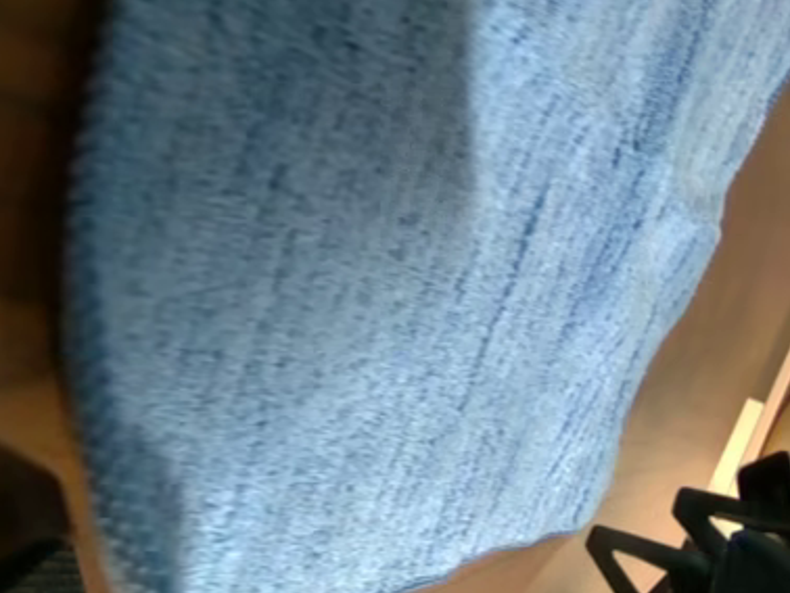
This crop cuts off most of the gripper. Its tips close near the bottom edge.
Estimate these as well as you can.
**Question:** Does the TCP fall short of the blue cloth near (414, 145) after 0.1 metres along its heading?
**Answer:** no

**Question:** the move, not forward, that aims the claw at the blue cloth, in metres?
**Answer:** Go 0.006 metres to the right and 0.046 metres up.

